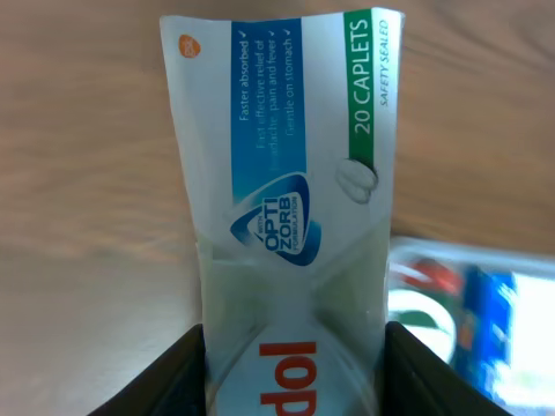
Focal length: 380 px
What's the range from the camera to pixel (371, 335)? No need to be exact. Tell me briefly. The depth is 77 mm.
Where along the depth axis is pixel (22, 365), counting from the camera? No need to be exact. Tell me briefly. Pixel (22, 365) sits about 267 mm away.
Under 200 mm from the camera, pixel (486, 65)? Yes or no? No.
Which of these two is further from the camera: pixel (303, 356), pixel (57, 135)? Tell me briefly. The farther one is pixel (57, 135).
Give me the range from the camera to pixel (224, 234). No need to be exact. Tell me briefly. 75 mm from the camera.
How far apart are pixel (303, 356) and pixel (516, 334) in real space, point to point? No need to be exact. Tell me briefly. 302 mm or so.
